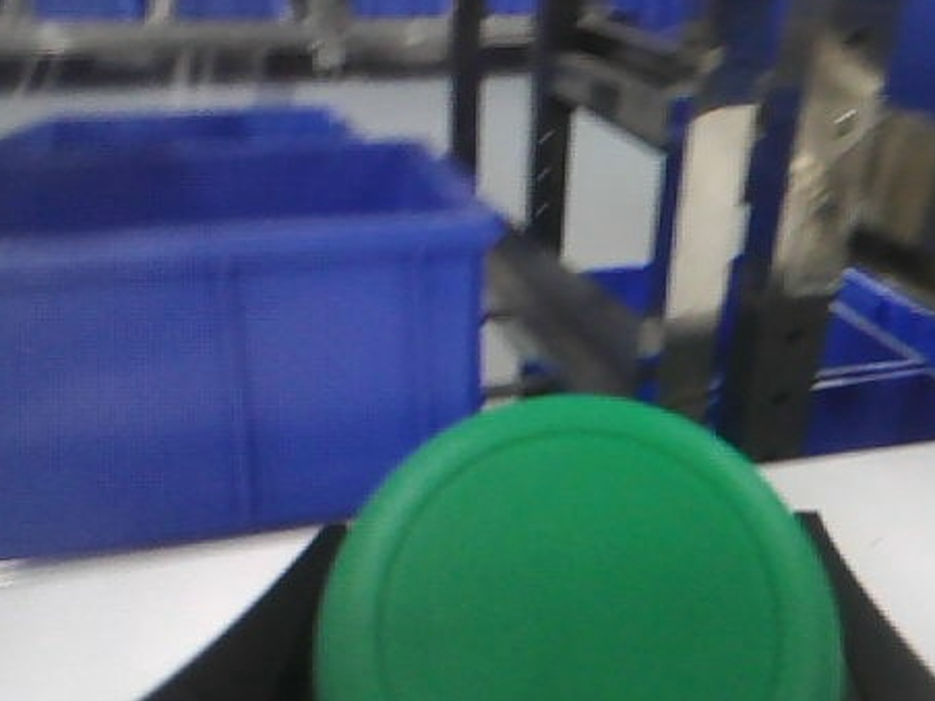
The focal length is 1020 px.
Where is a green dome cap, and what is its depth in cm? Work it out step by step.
Position in the image: (580, 637)
Opposite edges: (317, 631), (840, 631)
Apparent span = 840 − 317 = 523 px
Actual span ≈ 4.0 cm
Distance from the camera = focal length × actual span ÷ apparent span = 1020 × 4.0 ÷ 523 = 7.8 cm
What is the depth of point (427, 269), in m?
0.557
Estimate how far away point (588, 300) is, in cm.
91.8
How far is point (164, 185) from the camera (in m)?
0.818
